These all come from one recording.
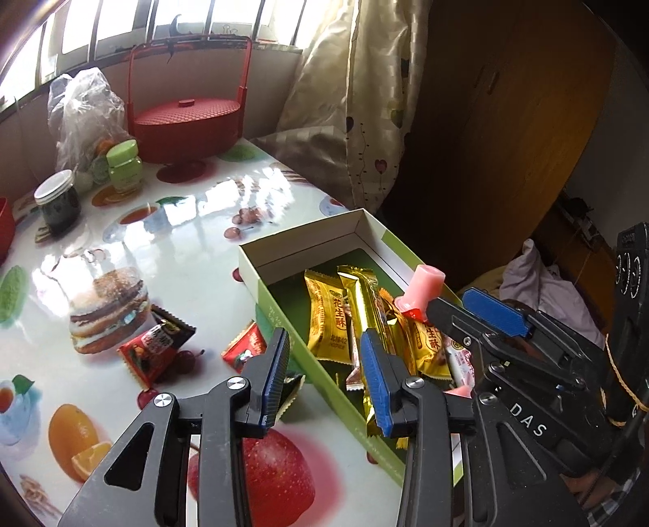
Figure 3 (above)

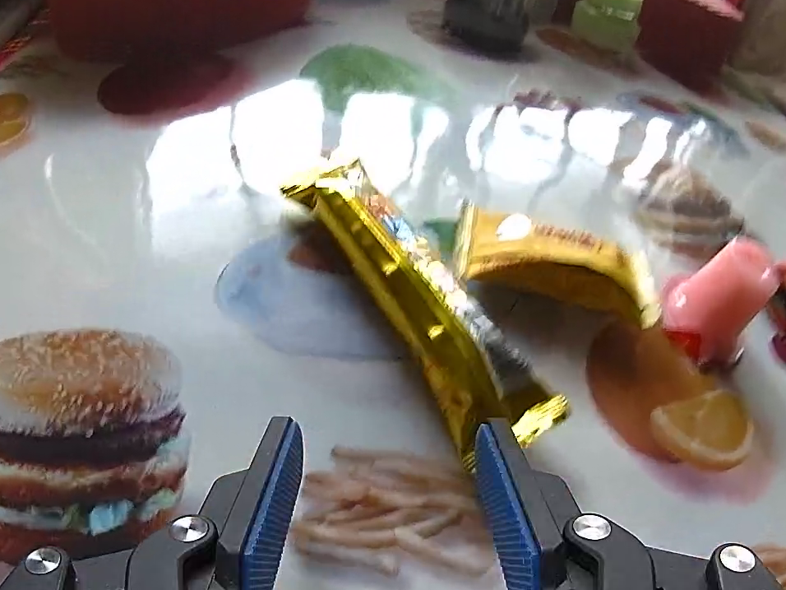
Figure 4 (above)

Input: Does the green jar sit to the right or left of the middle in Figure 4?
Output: Right
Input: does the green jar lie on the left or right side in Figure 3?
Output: Left
